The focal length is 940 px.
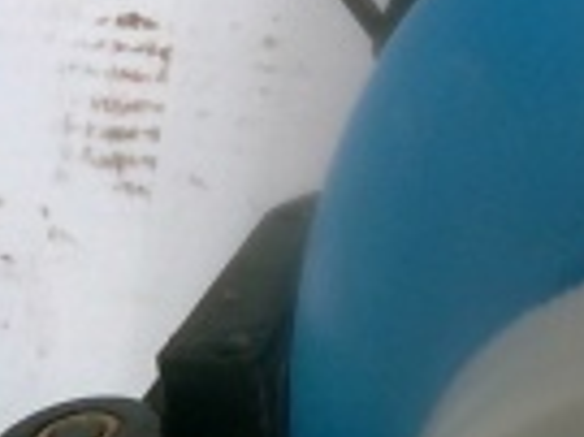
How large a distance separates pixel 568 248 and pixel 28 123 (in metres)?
0.360

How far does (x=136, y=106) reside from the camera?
39.9cm

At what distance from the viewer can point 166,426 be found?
3.65 inches

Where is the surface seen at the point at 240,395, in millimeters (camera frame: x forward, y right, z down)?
(92, -4, 17)

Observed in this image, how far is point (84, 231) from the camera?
41.2 centimetres

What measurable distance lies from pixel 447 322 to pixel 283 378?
0.021 meters

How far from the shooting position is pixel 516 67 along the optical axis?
8.3 centimetres

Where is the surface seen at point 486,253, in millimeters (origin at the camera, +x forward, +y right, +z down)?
(80, 17, 3)

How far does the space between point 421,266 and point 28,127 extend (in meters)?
0.350

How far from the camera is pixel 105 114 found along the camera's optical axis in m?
0.403

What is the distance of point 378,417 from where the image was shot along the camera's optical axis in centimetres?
8.5

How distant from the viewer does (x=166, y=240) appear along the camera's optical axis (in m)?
0.403

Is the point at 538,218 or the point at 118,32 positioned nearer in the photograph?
the point at 538,218

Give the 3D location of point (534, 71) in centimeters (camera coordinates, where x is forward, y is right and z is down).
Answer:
(8.2, 2.2, -1.3)

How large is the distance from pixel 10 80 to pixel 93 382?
0.127 metres

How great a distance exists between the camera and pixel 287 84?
1.250 ft

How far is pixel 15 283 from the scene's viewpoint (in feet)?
1.388

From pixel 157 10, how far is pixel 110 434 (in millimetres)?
320

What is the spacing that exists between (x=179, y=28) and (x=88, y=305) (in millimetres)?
119
